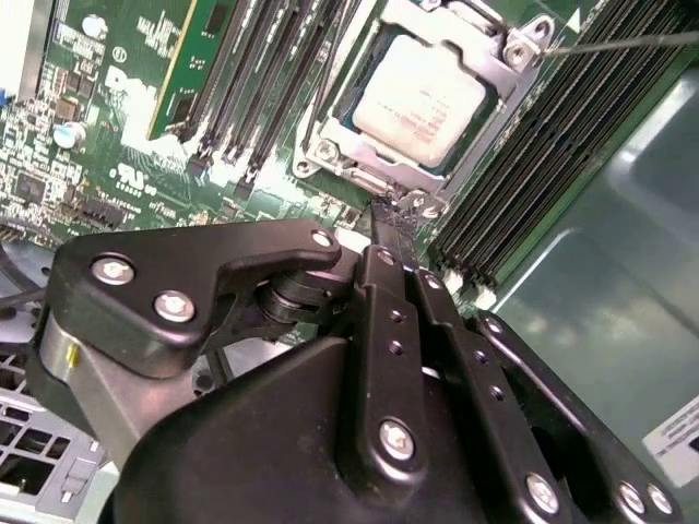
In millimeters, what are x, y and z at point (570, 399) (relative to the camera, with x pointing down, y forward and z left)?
(33, 102, -53)

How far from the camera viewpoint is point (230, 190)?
196 mm

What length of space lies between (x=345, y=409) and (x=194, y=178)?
15.2cm

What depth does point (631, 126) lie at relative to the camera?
18.6cm

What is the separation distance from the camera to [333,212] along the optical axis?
0.203 m

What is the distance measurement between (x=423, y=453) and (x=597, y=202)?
0.568 feet

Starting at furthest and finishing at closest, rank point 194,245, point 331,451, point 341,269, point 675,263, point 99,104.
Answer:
point 99,104 > point 675,263 > point 341,269 > point 194,245 > point 331,451

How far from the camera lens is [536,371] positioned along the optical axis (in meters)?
0.106

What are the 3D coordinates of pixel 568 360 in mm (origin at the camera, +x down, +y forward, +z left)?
(40, 172, -88)

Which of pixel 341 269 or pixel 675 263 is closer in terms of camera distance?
pixel 341 269

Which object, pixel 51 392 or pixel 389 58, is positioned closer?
pixel 51 392

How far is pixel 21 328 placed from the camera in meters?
0.236

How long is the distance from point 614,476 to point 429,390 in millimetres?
37

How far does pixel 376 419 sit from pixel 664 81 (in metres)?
0.196

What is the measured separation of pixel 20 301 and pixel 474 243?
21.5 cm

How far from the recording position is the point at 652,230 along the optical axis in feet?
0.534

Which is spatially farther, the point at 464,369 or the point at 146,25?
the point at 146,25

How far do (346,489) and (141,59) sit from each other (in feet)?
0.568

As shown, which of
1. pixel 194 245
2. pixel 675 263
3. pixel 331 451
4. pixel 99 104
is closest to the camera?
pixel 331 451

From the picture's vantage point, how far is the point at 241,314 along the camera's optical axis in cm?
10.3

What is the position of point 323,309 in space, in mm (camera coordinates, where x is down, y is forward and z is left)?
(13, 114, 6)

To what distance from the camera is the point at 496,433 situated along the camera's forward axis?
72 millimetres

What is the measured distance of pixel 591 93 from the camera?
178mm
